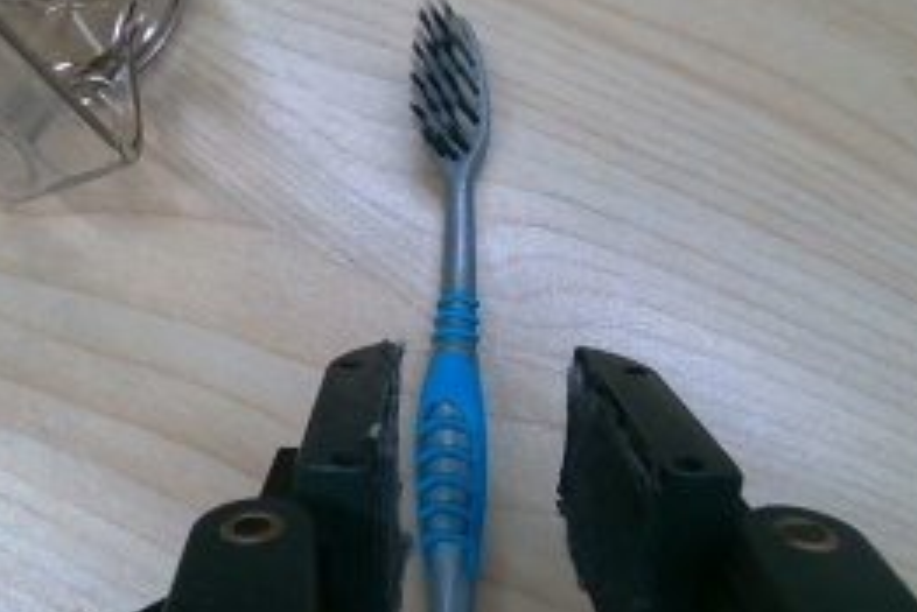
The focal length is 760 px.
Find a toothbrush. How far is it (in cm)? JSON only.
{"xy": [453, 96], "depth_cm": 14.3}
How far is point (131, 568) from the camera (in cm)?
13.6
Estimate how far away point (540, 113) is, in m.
0.155
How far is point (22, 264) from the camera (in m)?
0.147
